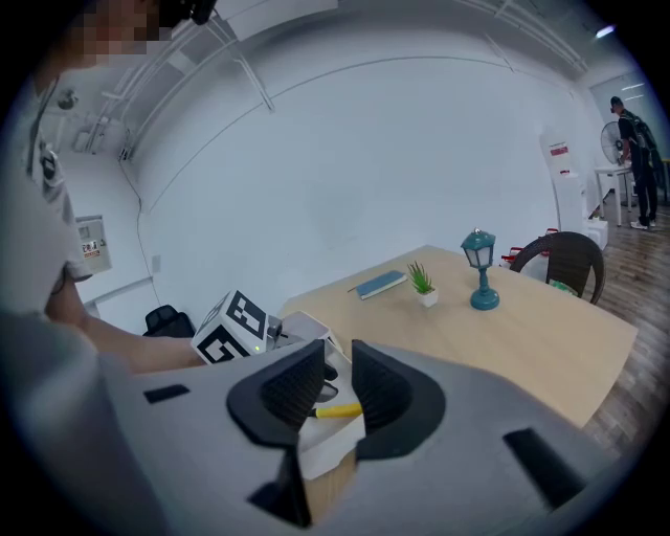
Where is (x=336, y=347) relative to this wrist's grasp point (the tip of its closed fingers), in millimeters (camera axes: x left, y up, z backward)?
(-9, -144, -246)

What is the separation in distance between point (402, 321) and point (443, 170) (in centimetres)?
101.0

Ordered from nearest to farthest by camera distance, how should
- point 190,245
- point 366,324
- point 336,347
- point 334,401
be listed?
point 334,401, point 336,347, point 366,324, point 190,245

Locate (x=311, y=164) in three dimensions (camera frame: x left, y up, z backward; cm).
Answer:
(14.7, 61.2, -86.8)

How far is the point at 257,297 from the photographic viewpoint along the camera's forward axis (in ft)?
3.533

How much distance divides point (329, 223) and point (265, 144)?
70.0 cm

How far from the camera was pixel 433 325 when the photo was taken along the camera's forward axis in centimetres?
33.8

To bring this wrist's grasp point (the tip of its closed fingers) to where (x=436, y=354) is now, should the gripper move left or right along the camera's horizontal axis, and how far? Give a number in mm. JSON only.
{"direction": "right", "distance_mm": 210}

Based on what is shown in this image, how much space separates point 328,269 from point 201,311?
1.270m

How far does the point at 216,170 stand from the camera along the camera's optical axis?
0.900 metres

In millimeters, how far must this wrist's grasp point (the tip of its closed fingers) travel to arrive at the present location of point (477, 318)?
383

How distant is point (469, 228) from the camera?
0.877m

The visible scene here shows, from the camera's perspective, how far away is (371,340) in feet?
1.281

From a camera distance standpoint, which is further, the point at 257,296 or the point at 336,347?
the point at 257,296

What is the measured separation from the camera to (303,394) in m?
0.075

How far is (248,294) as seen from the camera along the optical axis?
3.535 feet

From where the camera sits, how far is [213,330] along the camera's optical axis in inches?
5.10

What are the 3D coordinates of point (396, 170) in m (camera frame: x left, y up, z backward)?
(-0.369, 0.576, -0.842)

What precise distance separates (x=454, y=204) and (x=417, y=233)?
0.344 m

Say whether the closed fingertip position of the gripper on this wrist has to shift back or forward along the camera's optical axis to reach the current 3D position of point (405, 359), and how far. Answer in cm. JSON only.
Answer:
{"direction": "back", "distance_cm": 3.3}

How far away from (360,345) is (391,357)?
0.89 inches

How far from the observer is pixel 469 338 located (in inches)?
9.85

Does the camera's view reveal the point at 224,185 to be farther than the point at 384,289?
Yes

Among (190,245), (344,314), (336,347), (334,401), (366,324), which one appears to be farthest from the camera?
(190,245)

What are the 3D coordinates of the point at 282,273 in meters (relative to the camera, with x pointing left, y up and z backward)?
(0.356, -0.060, -1.021)

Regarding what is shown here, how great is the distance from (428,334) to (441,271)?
332 millimetres

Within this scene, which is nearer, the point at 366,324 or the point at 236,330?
the point at 236,330
